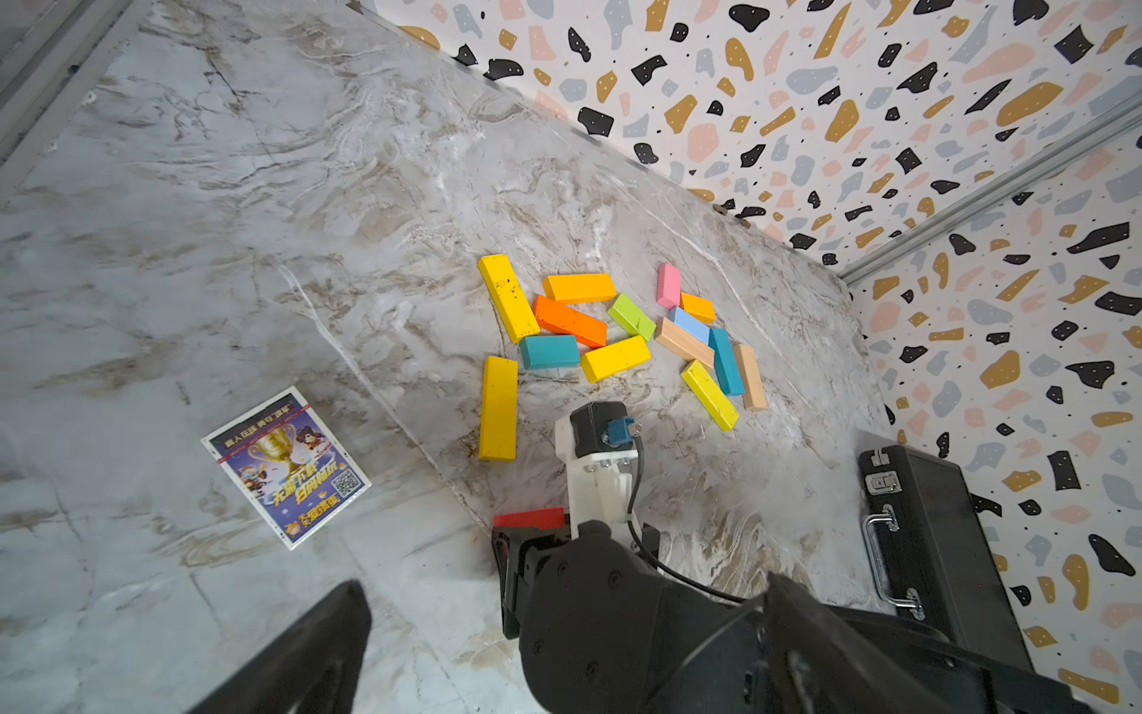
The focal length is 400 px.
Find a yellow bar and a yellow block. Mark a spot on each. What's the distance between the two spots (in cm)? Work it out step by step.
Yellow bar: pixel (696, 375), depth: about 50.1 cm
Yellow block: pixel (509, 298), depth: about 40.8 cm
Difference in the image plane: about 23.3 cm
Depth difference = 50.1 - 40.8 = 9.3 cm
Distance = sqrt(difference in the image plane^2 + depth difference^2) = sqrt(23.3^2 + 9.3^2) = 25.1 cm
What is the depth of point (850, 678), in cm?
6.5
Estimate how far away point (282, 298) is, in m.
0.322
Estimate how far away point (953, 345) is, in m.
0.704
